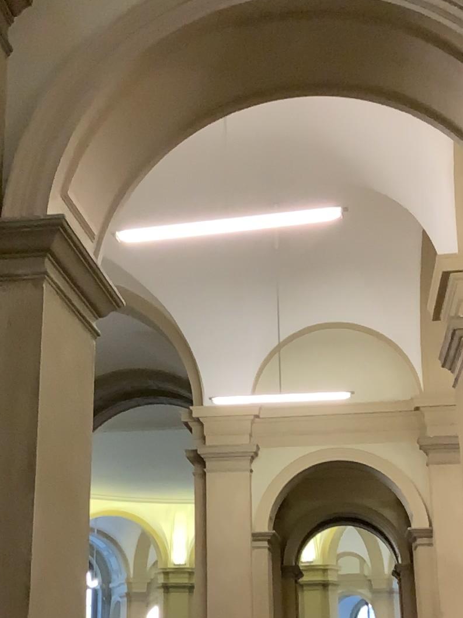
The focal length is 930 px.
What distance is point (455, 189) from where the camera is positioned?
4.15 m

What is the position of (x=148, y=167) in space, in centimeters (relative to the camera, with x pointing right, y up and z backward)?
(-36, 61, -410)

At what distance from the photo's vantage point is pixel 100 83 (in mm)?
3541

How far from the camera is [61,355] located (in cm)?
332

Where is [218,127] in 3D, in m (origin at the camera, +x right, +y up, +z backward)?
(-0.06, 0.80, -4.24)

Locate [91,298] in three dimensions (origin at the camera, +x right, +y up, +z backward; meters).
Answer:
(-0.55, 0.04, -3.66)

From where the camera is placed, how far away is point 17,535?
2.94 meters

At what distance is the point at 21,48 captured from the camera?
364cm

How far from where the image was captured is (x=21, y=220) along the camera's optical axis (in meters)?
3.30

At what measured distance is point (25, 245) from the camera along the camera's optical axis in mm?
3285

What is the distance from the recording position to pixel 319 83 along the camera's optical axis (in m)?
4.02

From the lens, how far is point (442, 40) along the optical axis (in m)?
3.45
